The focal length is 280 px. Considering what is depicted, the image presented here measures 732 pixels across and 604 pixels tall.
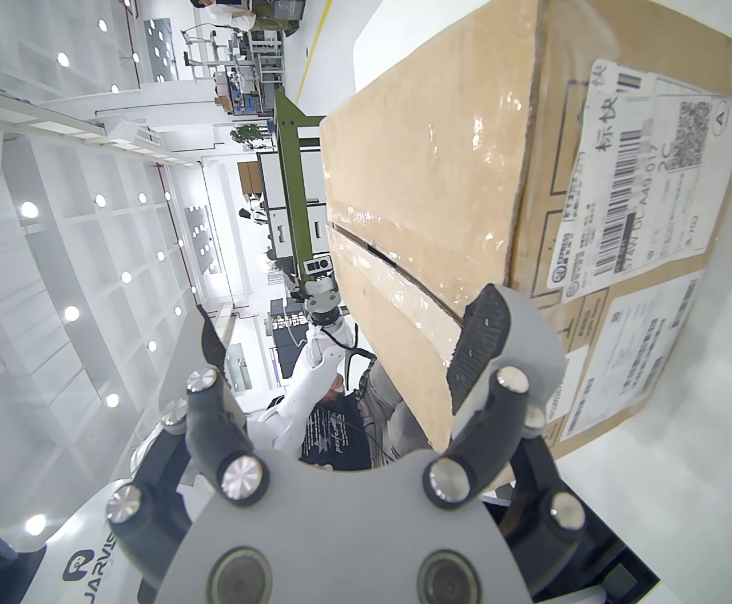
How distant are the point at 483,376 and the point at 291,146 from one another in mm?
883

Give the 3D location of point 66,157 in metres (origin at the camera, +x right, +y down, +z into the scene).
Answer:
(-4.748, -2.200, 4.116)

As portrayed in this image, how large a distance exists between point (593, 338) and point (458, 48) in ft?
0.45

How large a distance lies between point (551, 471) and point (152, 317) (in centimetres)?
696.0

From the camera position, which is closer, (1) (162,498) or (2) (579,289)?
(1) (162,498)

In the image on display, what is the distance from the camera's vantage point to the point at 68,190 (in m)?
4.10

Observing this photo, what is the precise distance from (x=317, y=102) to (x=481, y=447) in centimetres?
381.8

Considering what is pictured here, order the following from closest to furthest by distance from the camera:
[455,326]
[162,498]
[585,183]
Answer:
[162,498], [585,183], [455,326]

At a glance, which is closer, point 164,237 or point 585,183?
point 585,183

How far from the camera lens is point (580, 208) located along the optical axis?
3.61 inches

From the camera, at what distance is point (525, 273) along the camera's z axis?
9.6 centimetres

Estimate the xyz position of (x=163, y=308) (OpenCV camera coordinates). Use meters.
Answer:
(-4.227, 0.407, 5.908)

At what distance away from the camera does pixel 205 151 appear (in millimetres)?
6243

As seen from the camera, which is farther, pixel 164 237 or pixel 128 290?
pixel 164 237

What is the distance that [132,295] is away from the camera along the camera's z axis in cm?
513.3

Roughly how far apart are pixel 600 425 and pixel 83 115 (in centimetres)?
713.5

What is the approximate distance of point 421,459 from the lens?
0.06 meters

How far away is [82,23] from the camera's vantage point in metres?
3.93

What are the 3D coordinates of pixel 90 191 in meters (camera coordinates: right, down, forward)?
(-4.670, -1.751, 4.544)

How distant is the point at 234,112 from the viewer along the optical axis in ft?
17.14

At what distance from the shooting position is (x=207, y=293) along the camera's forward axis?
695.2 cm

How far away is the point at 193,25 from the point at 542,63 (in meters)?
7.56

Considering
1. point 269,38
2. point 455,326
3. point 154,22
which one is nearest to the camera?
point 455,326
